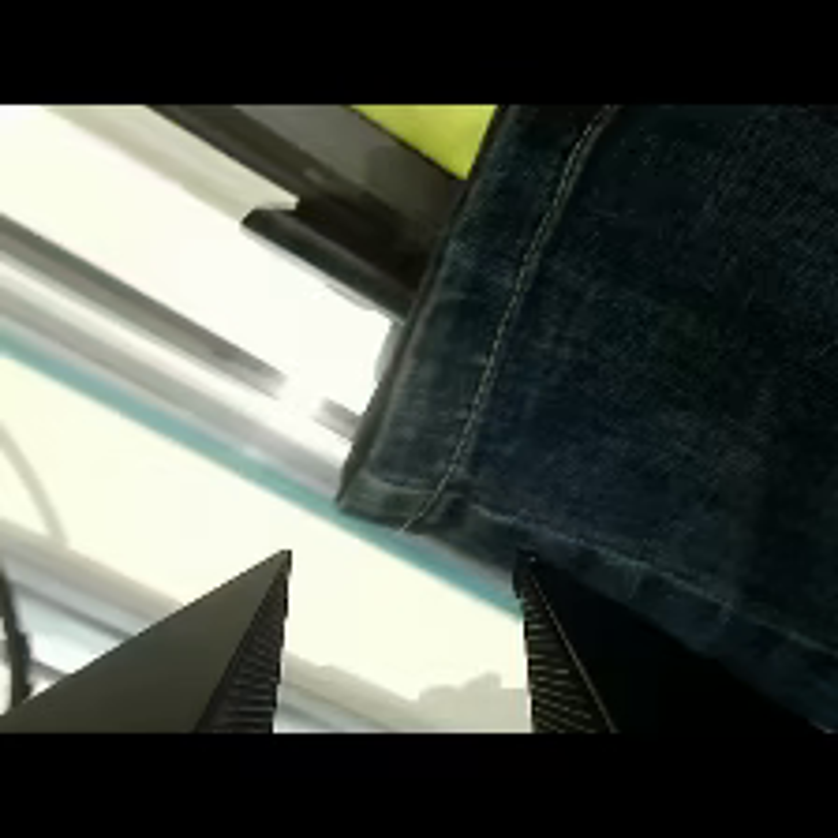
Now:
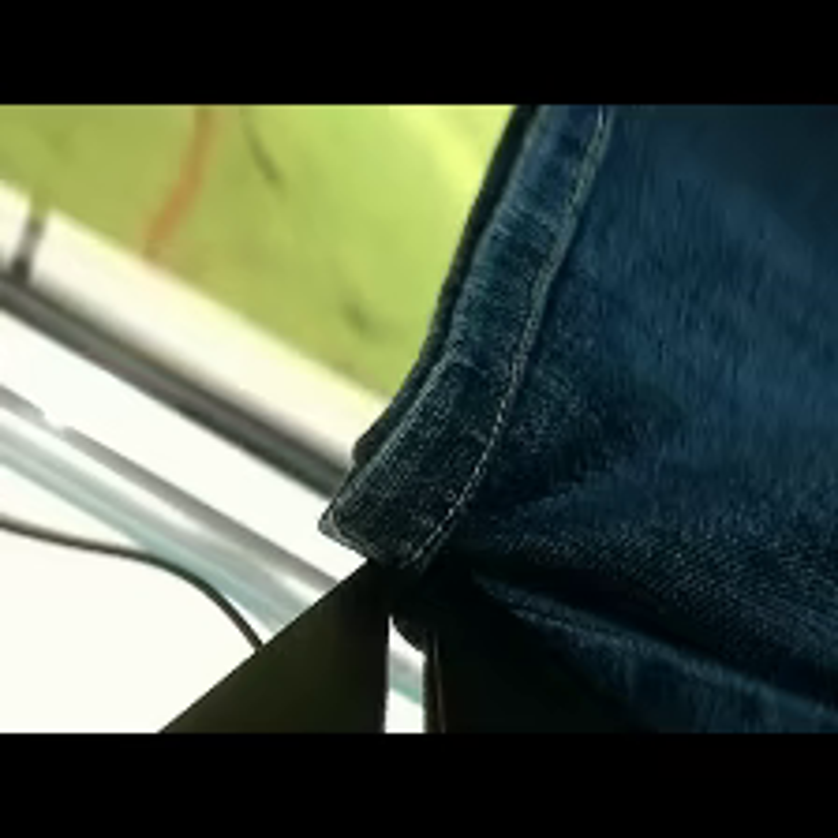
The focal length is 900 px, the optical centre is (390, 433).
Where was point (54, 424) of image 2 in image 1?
out of view
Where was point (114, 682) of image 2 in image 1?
out of view
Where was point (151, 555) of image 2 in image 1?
out of view
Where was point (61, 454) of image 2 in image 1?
out of view
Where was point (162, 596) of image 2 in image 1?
out of view
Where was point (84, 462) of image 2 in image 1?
out of view
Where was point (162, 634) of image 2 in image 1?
out of view
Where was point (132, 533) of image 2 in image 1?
out of view
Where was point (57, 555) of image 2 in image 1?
out of view
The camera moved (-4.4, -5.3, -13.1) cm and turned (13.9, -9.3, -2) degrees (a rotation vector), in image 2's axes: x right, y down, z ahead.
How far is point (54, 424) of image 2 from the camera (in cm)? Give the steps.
Same point in image 1: out of view, so can't triangulate
Depth ≈ 36.1 cm
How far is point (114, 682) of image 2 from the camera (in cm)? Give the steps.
Same point in image 1: out of view, so can't triangulate
Depth ≈ 38.5 cm
